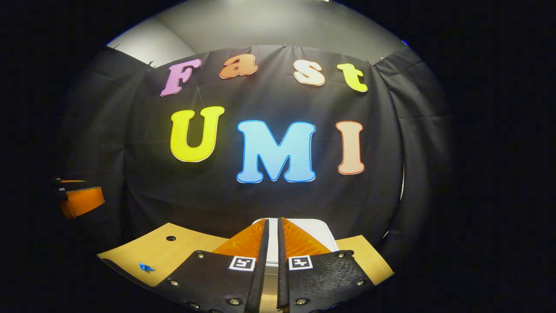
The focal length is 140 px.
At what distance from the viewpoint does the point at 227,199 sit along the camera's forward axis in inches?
21.60

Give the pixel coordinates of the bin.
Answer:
(323,230)

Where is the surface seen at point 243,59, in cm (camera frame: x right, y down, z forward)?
(-18.6, -63.1, 55.8)

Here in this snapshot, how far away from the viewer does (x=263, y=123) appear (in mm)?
557

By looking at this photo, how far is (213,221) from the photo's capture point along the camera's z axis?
548 mm

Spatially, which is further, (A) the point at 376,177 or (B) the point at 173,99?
(A) the point at 376,177

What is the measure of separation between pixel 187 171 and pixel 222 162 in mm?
183

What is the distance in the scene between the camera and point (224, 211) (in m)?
0.549

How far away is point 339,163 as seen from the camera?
1.955ft

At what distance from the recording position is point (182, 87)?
499 millimetres

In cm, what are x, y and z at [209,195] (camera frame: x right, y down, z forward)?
(-29.6, 17.6, 54.2)

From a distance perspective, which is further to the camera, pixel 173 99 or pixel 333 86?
pixel 333 86

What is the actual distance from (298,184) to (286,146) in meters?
0.185

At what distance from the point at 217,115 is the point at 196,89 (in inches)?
8.98

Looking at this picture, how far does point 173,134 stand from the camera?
500mm

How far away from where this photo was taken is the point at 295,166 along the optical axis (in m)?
0.565

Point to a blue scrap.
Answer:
(145, 268)

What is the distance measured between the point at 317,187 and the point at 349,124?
0.382m
